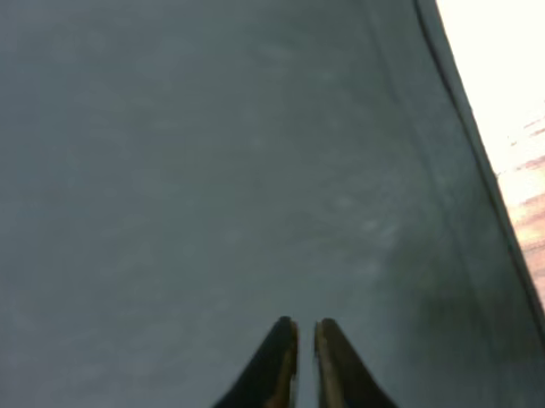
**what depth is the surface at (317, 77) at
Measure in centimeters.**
14.9

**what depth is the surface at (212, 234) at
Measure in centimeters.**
19.8

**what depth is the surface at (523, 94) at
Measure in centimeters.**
11.0

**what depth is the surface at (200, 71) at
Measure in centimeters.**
18.2

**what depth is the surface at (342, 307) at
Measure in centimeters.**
16.3

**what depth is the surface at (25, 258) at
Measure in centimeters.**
32.0

